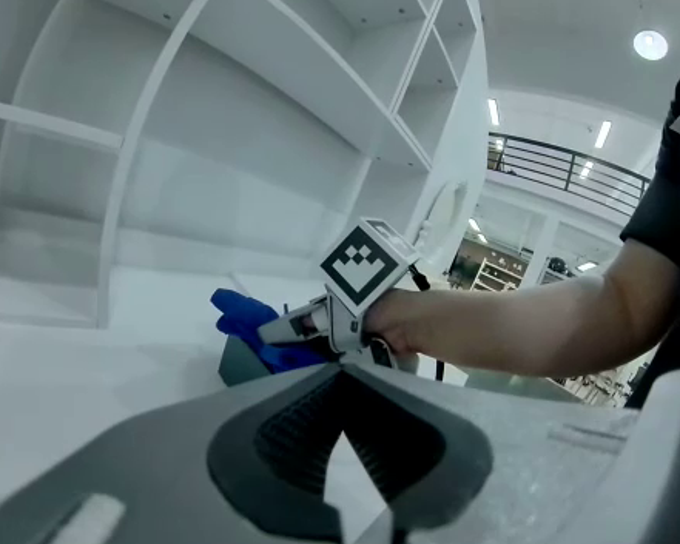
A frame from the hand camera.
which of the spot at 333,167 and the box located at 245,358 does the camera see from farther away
The spot at 333,167.
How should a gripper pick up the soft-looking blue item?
Pinch a raised fold of it gently and lift slowly so it doesn't snag on anything nearby.
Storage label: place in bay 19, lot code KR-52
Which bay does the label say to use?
Bay 19
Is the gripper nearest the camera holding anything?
No, nothing can be seen held between its jaws.
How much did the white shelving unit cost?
I can't tell from the photo.
